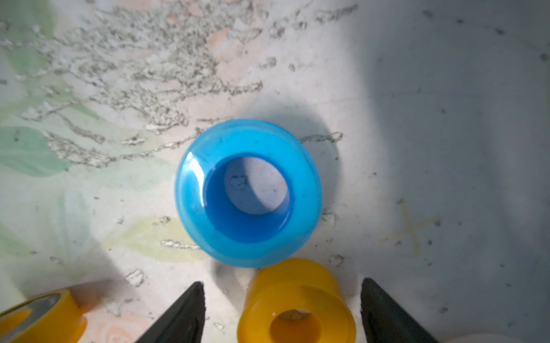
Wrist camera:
Scanning the photo from the right edge inward, does the sealing tape spool seen at (x=60, y=325) show up later than the blue spool seen at (x=245, y=239)?
Answer:
yes
If the blue spool seen at (x=245, y=239) is nudged a bit to the right in the camera view, does the horizontal gap between it and the sealing tape spool seen at (x=60, y=325) shrink?
Answer:
no
